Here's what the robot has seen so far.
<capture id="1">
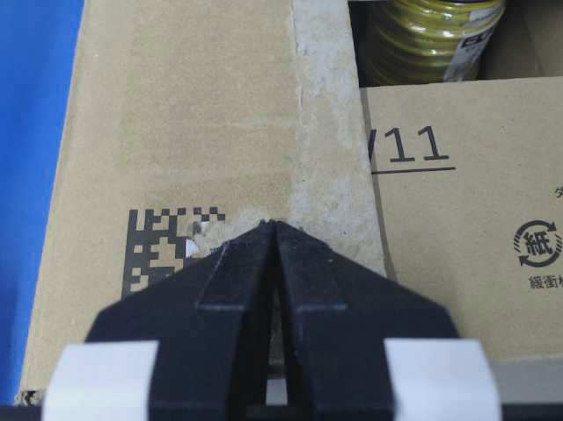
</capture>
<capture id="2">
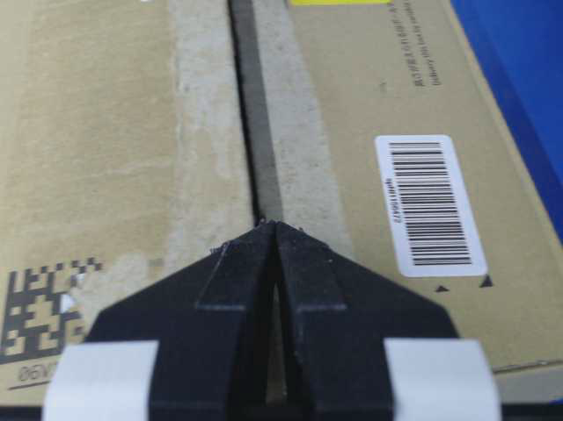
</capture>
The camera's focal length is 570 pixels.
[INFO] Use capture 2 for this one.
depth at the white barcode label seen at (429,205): 16.5cm
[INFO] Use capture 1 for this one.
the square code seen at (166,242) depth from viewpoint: 16.0cm
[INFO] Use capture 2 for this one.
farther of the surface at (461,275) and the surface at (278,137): the surface at (278,137)
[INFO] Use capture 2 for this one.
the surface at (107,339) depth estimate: 7.5cm
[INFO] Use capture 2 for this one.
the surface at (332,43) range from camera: 20.3cm
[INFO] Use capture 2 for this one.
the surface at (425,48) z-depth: 20.0cm
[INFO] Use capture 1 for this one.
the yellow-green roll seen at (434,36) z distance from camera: 29.7cm
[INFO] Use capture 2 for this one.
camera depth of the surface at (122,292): 16.2cm
